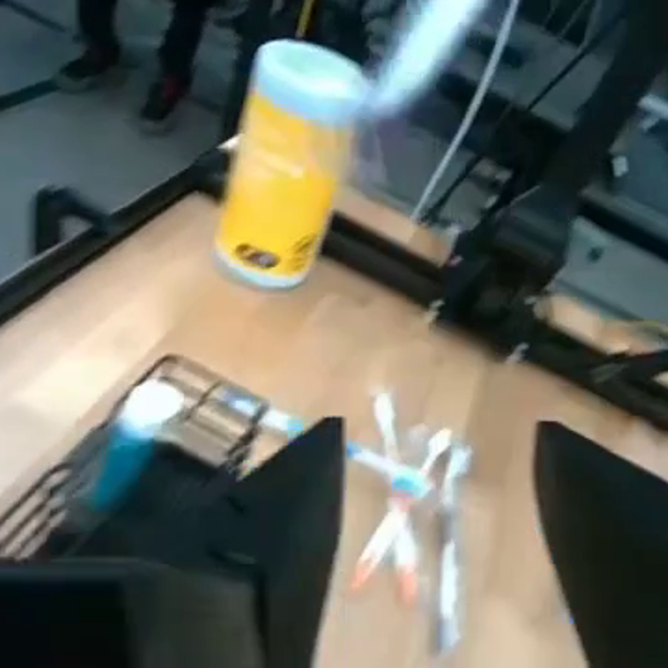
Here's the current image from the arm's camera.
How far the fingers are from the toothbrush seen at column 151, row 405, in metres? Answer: About 0.227 metres straight-line.
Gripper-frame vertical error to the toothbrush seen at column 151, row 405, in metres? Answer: Go 0.077 metres down.
